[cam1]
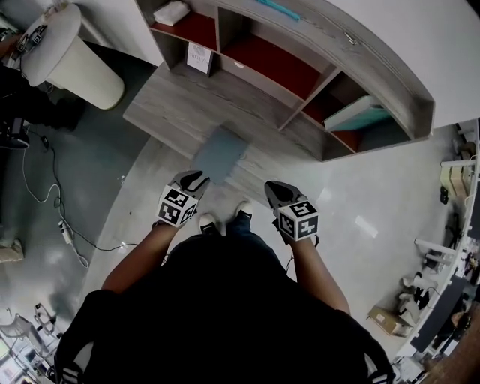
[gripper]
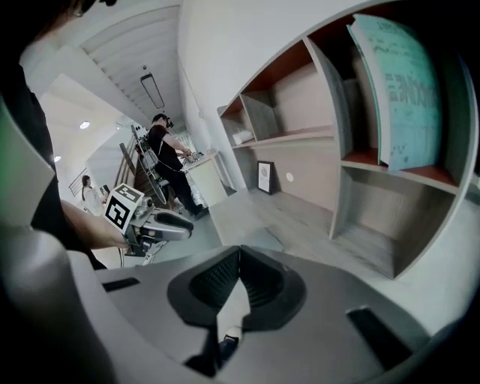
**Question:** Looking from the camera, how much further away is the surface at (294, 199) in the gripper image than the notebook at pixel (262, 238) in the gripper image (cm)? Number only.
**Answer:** 13.4

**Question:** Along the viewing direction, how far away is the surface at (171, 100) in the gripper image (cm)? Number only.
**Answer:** 227.2

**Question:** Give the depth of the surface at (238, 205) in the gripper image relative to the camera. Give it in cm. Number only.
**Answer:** 72.9

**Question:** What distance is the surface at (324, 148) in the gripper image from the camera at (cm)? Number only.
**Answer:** 32.5

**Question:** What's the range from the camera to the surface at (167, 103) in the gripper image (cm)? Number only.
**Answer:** 230.3

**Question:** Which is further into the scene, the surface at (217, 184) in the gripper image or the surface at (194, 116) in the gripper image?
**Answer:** surface at (194, 116) in the gripper image

